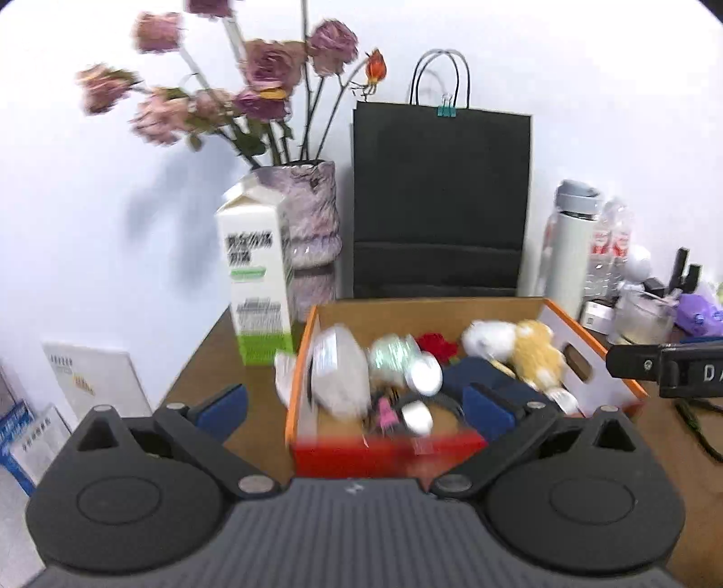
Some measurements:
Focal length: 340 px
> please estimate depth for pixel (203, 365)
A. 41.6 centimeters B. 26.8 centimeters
A
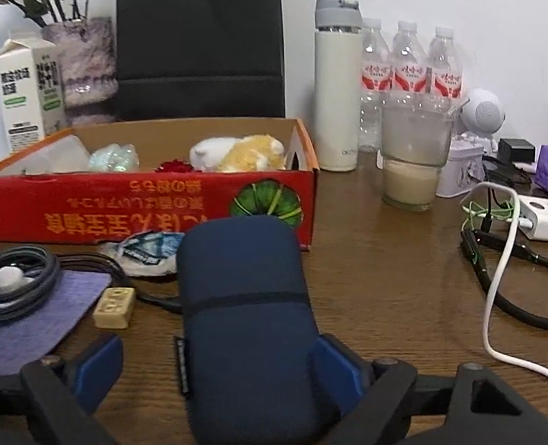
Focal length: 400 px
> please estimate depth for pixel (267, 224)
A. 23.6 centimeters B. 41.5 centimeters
A
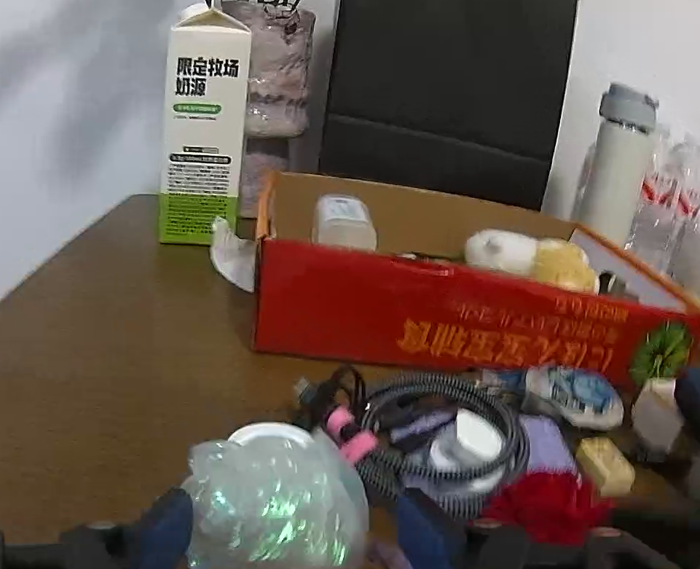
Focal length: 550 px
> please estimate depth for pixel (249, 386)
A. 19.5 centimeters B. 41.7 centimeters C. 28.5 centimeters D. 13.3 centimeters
C
